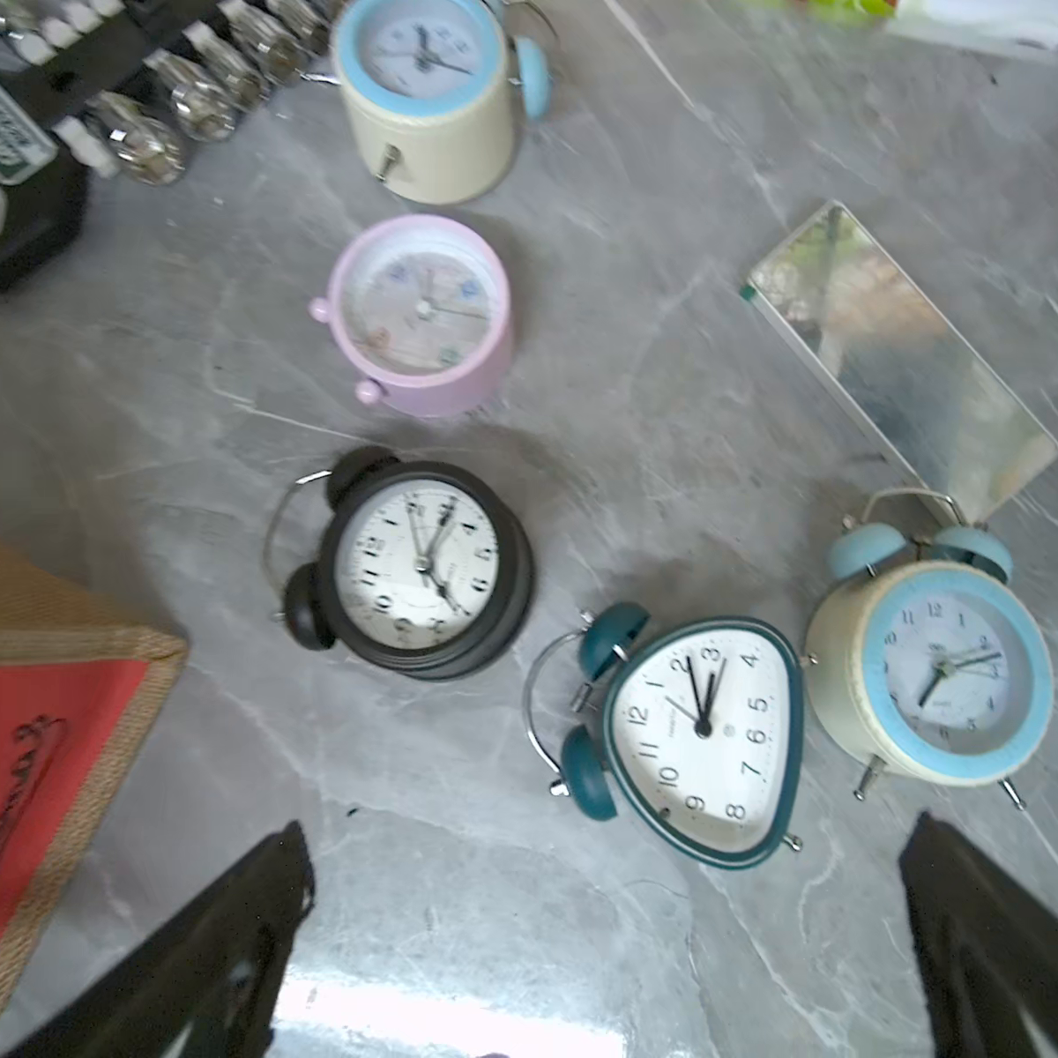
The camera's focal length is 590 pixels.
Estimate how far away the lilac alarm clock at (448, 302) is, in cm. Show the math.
Actual span ≈ 8.2 cm
Edges: (348, 358), (504, 272)
Span in pixels = sqrt((504 - 348)^2 + (358 - 272)^2) = 178 px
Distance = focal length * actual span / span in pixels = 590 * 8.2 / 178 = 27.2 cm
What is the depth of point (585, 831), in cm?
26.7
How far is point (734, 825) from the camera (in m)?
0.228
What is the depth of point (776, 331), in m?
0.320
